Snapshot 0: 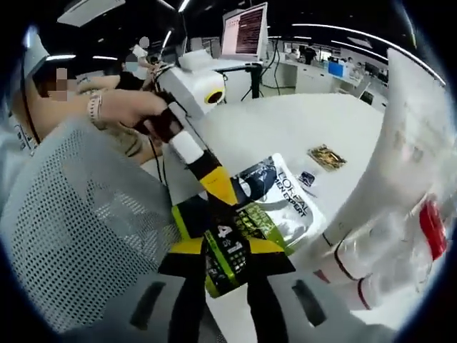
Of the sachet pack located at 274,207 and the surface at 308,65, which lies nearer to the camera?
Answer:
sachet pack located at 274,207
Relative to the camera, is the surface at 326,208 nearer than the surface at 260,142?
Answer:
Yes.
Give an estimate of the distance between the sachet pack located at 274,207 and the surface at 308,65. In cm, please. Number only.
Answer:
371.3
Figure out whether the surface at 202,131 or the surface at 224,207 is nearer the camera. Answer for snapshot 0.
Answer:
surface at 224,207
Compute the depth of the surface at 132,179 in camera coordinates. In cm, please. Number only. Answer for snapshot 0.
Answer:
15.8
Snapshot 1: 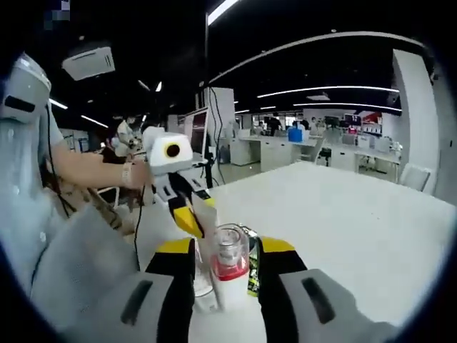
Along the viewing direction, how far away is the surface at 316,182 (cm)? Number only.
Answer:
67.5
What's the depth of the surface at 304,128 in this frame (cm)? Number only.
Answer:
279.5
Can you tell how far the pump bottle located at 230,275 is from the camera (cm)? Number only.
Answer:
12.9
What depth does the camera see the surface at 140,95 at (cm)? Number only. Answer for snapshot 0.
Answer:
13.8
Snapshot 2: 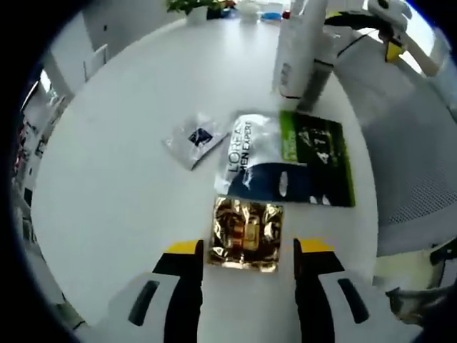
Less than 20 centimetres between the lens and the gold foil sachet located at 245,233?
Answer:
Yes.
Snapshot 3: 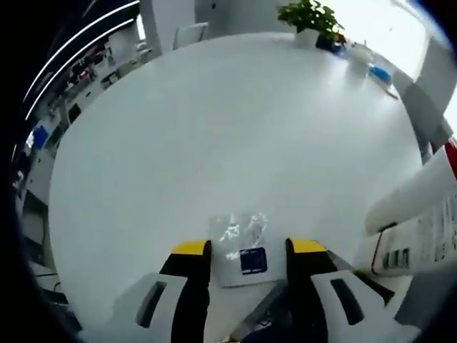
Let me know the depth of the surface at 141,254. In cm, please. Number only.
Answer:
11.4
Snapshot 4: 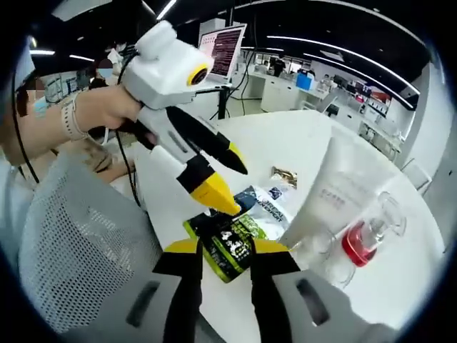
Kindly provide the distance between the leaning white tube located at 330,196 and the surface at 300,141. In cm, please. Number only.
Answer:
43.5
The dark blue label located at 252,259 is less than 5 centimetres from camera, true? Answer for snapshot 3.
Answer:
No.
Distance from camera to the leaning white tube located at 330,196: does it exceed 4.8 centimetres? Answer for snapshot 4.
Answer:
Yes.
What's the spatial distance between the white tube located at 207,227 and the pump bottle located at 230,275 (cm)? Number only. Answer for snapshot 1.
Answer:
6.1
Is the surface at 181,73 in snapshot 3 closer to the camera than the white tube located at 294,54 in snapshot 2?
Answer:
No.
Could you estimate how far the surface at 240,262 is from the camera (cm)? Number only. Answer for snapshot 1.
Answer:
13.5
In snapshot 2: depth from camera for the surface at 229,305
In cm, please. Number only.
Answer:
10.1
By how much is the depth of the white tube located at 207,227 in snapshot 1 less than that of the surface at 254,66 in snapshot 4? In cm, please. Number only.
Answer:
278.0
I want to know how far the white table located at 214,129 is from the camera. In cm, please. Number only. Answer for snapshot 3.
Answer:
19.4
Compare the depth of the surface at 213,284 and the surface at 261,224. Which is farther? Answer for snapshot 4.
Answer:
surface at 261,224
